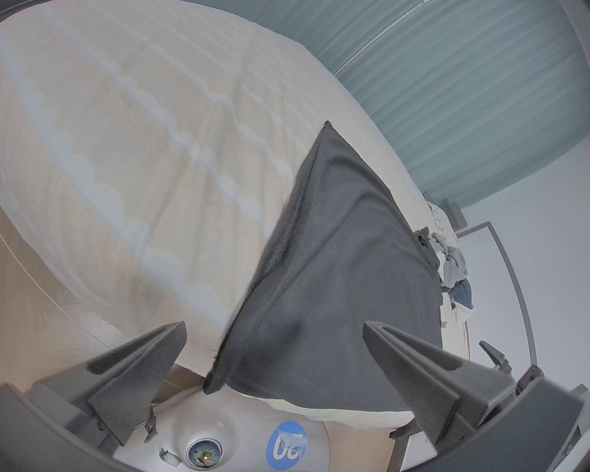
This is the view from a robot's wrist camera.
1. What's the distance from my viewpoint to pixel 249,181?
About 15.9 cm.
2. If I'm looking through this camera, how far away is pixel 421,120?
About 125.6 cm.
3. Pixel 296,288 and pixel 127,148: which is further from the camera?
Pixel 296,288.
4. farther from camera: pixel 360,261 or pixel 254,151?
Pixel 360,261.
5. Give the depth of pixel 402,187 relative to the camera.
About 69.8 cm.
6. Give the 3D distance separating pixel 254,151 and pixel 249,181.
About 4.1 cm.
